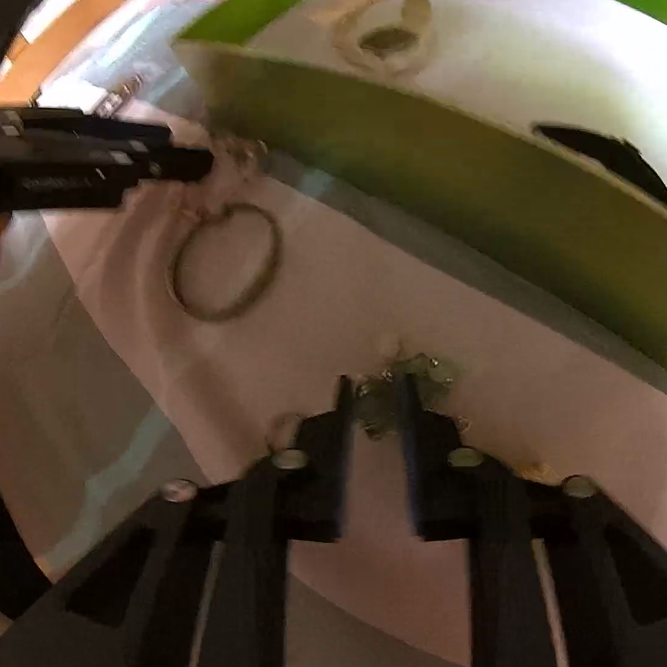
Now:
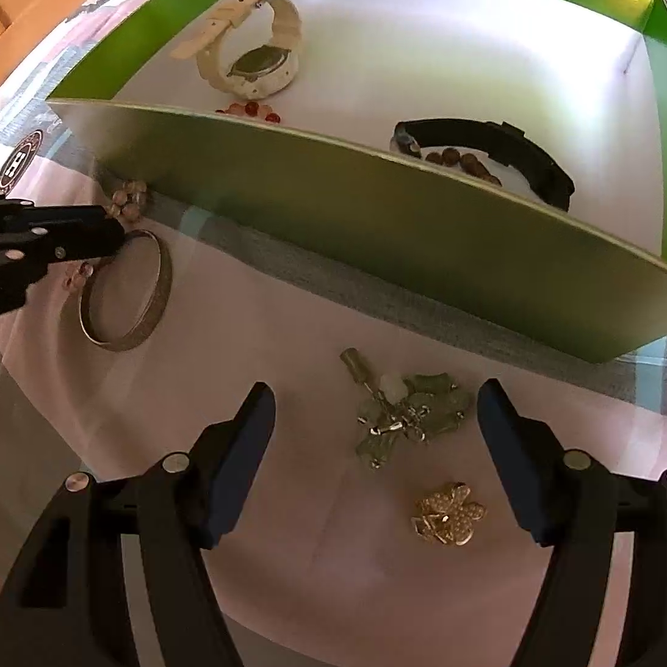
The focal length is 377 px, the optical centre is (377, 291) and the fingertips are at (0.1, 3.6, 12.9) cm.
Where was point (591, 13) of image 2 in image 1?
out of view
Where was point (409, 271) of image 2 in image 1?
[526, 256]
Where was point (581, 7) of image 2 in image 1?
out of view
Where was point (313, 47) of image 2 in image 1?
[438, 37]
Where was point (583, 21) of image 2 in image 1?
out of view
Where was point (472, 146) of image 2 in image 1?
[592, 155]
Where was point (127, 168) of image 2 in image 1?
[246, 121]
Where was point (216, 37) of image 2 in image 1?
[355, 9]
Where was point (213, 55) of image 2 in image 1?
[348, 25]
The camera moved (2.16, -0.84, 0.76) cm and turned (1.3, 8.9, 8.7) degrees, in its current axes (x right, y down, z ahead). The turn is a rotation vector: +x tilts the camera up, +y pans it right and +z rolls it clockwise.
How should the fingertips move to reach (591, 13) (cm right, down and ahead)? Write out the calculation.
Same point in image 1: out of view, so can't triangulate
Depth by eye ≈ 15.2 cm
Right of the camera ≈ 12.9 cm
Down from the camera ≈ -16.8 cm
Offset = (right, down, depth) − fingertips = (12.9, -16.8, 15.2) − (0.1, 3.6, 12.9) = (12.8, -20.4, 2.3) cm
Between the fingers? no
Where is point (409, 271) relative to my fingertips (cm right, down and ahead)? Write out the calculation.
Same point in image 1: (526, 256)
Lens distortion: too large to triangulate
Depth by eye ≈ 12.3 cm
Right of the camera = (x − centre x) × depth ÷ focal length = (409 − 377) × 12.3 ÷ 377 = 1.0 cm
Down from the camera = (y − centre y) × depth ÷ focal length = (271 − 291) × 12.3 ÷ 377 = -0.7 cm
Offset = (right, down, depth) − fingertips = (1.0, -0.7, 12.3) − (0.1, 3.6, 12.9) = (0.9, -4.3, -0.6) cm
Between the fingers? no
